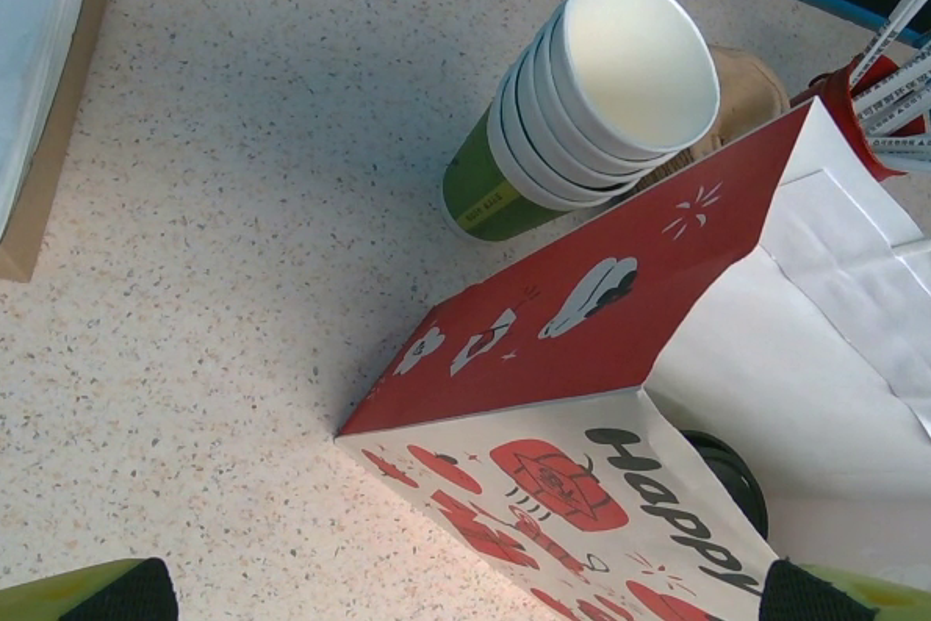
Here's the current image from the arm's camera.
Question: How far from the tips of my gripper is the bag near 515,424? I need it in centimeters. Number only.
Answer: 9.0

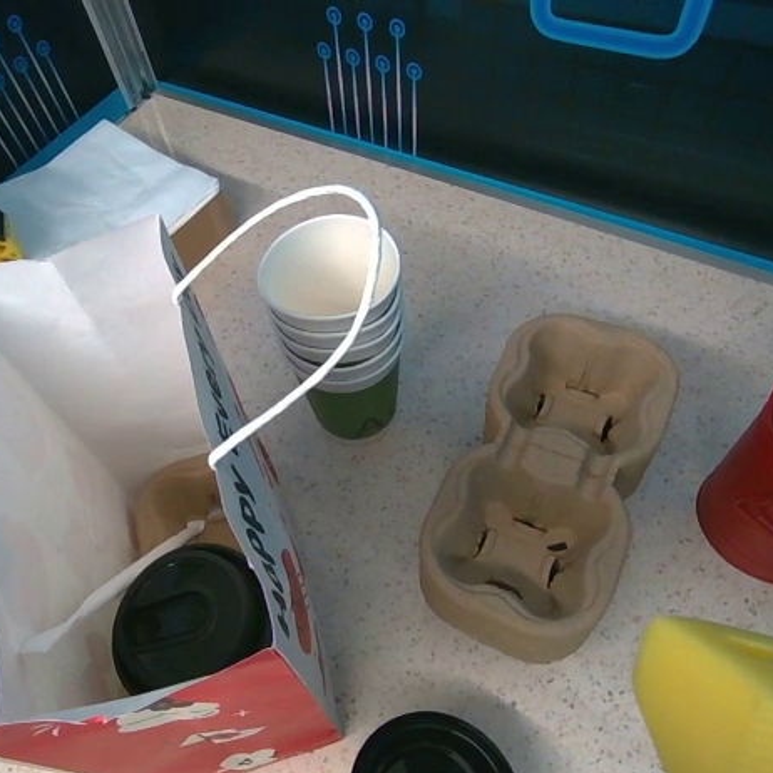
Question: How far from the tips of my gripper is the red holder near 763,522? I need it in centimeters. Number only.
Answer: 39.2

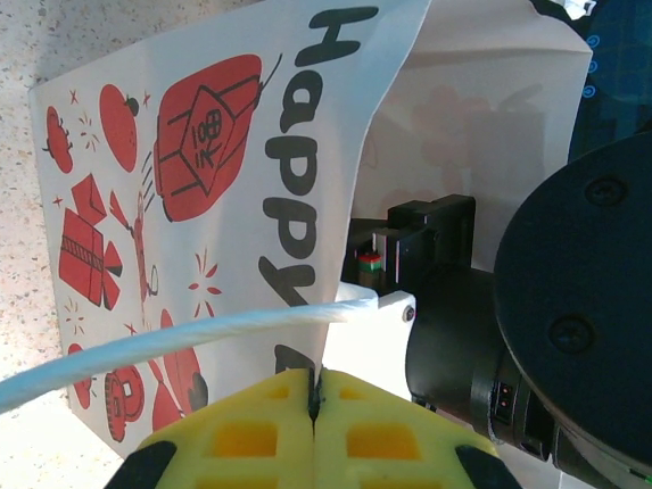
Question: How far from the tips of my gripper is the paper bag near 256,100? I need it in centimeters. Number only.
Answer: 7.2

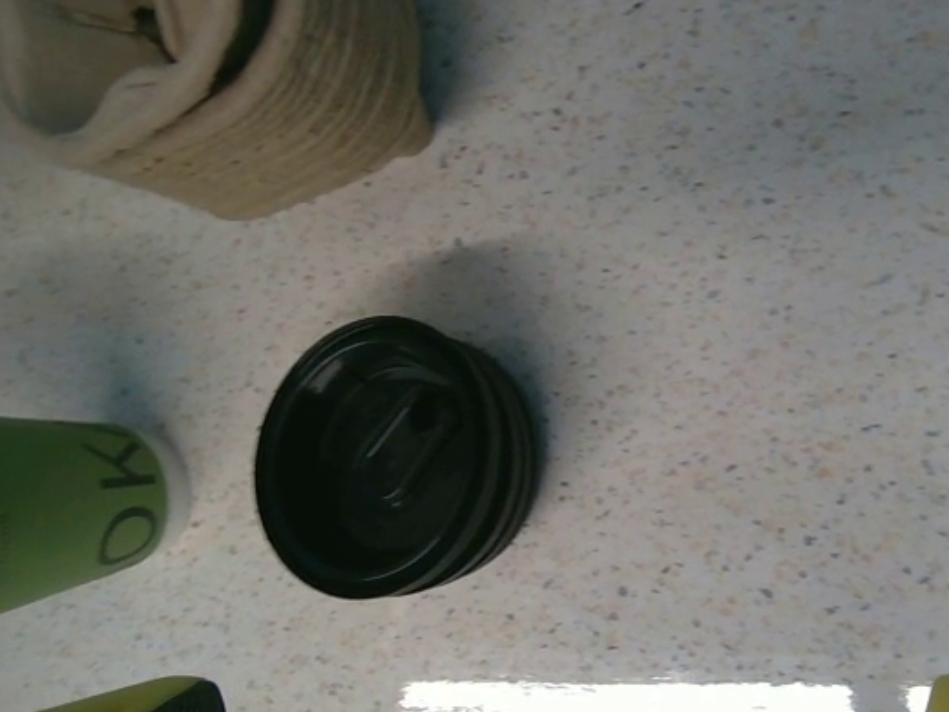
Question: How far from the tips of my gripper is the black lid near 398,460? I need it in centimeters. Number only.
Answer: 15.8

